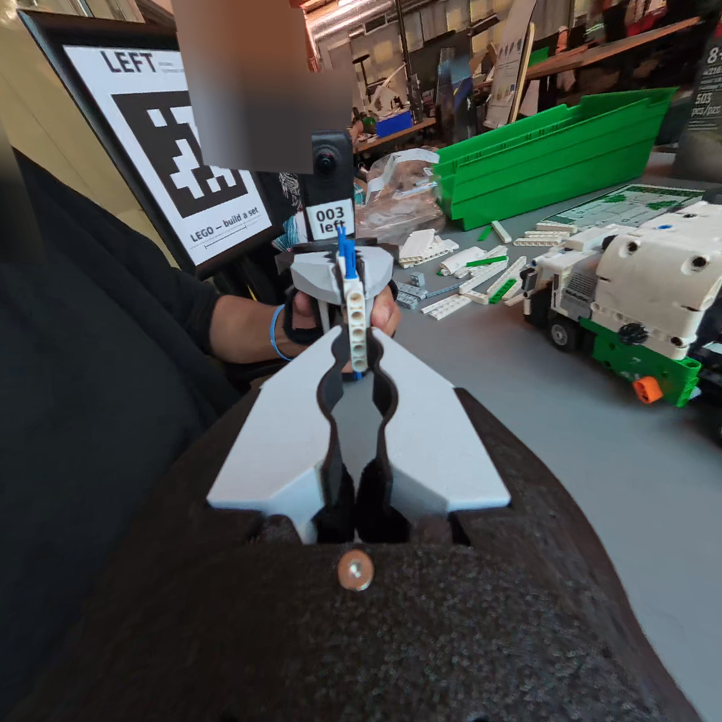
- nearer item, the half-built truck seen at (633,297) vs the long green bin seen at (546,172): the half-built truck
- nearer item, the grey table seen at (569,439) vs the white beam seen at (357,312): the white beam
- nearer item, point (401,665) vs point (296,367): point (401,665)
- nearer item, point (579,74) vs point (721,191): point (721,191)
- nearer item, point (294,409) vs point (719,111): point (294,409)
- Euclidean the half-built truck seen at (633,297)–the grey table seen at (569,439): 9.3 cm
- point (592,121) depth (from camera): 40.8 cm
